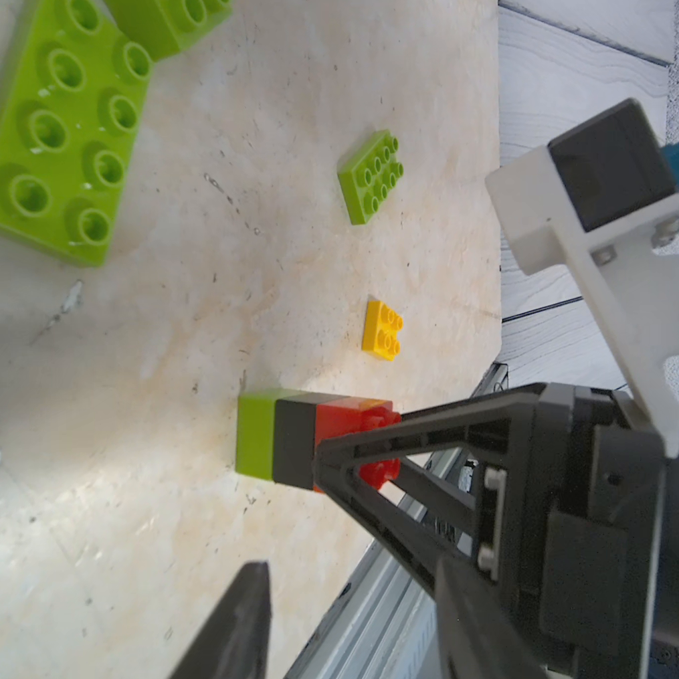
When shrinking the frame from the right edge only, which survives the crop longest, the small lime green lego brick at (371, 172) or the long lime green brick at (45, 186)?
the long lime green brick
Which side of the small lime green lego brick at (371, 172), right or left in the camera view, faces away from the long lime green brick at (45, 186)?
right
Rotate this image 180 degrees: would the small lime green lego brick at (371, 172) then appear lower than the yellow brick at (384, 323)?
yes
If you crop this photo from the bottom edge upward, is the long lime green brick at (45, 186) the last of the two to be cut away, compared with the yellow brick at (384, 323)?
yes
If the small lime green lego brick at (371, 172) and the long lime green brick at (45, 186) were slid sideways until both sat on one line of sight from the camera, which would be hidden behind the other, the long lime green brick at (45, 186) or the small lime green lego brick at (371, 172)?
the small lime green lego brick
